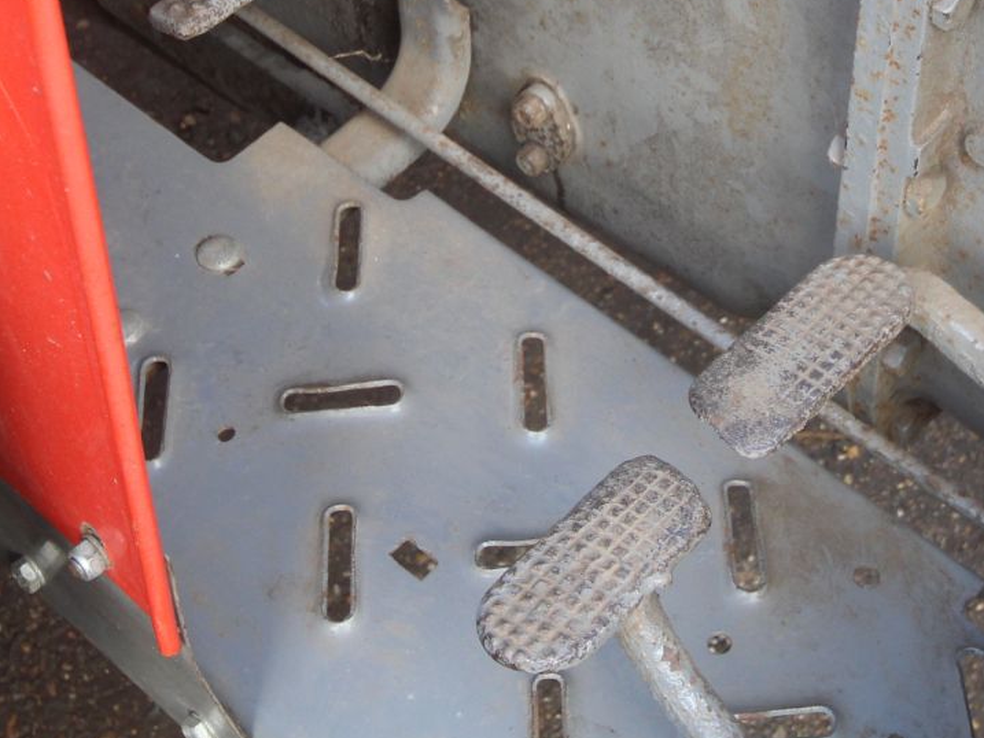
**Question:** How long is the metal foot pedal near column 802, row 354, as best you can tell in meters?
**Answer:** 0.10m.

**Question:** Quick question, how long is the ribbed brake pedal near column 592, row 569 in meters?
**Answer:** 0.10m.

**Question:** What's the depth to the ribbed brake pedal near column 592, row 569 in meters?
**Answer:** 1.16m.

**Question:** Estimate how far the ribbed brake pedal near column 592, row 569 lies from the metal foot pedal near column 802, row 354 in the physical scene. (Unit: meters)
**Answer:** 0.15m.

